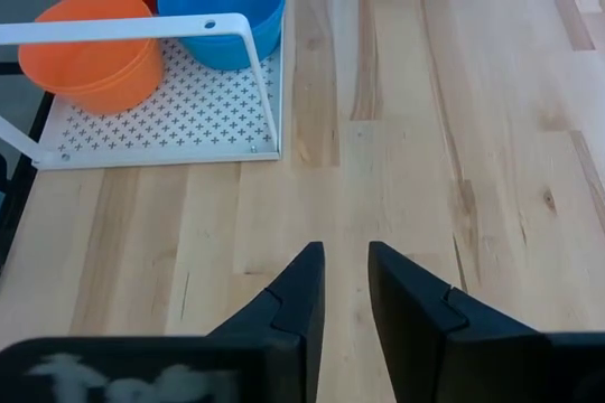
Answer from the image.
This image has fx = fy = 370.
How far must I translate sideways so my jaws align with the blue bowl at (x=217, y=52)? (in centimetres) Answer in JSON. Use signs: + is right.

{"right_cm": -10.5}

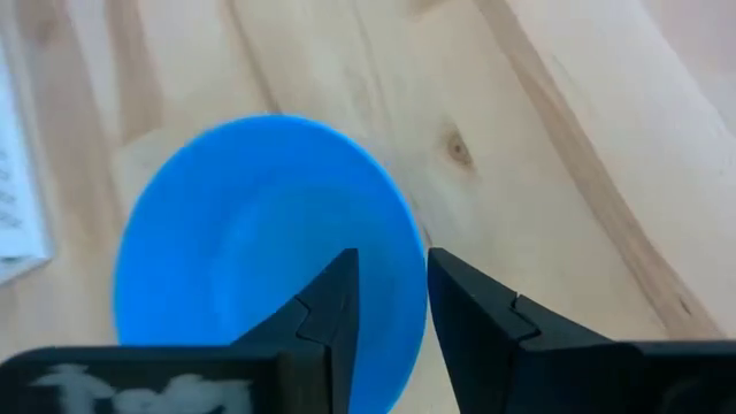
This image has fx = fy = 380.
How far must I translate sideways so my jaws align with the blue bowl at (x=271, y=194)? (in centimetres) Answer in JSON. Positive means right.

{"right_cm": -5.2}

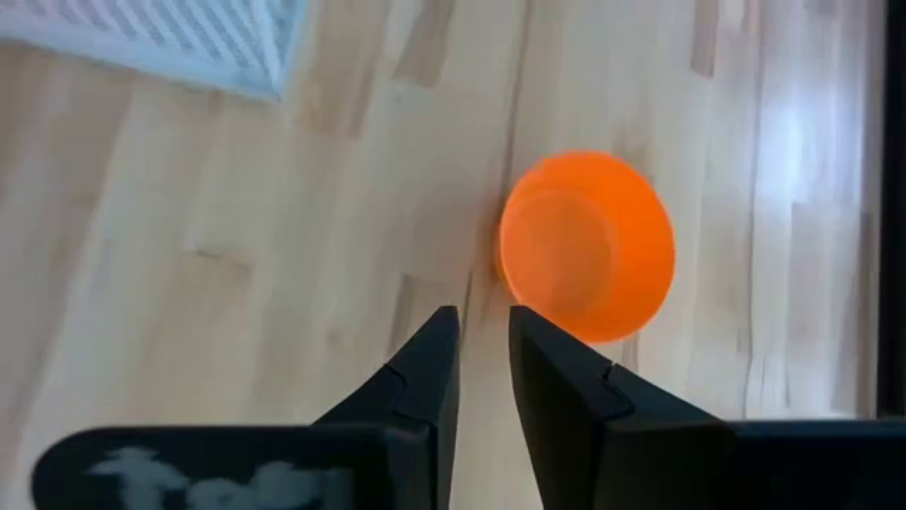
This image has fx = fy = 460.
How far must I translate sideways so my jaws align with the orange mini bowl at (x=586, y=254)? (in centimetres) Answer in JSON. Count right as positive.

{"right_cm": 8.6}

